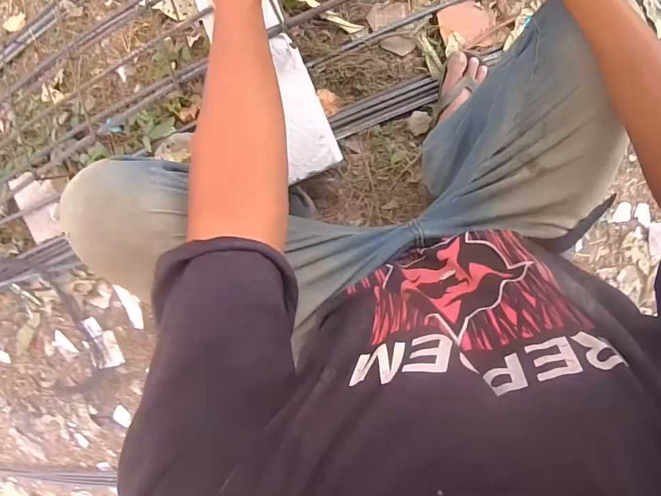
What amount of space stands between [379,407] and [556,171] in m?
0.294

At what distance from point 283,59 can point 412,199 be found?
358mm

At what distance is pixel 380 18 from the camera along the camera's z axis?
0.686 metres

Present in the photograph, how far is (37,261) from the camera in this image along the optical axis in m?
0.863

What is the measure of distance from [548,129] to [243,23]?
0.991 ft

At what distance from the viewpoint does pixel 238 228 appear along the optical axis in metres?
0.336

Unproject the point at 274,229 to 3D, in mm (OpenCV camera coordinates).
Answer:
(-47, -15, 358)

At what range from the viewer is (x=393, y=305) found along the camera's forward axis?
320 millimetres

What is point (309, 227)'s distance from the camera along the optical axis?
0.472 metres

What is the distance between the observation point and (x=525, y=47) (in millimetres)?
362

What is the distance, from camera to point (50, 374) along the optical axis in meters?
0.952

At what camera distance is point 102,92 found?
0.740m

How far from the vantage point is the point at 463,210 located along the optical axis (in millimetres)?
441

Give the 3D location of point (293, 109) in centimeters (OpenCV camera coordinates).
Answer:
(-4.9, -17.8, 53.5)

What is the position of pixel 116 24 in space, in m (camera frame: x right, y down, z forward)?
(-0.289, -0.284, 0.460)

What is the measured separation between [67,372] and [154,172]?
88.6 cm

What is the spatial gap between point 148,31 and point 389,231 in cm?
62.4

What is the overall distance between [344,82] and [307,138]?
0.230 meters
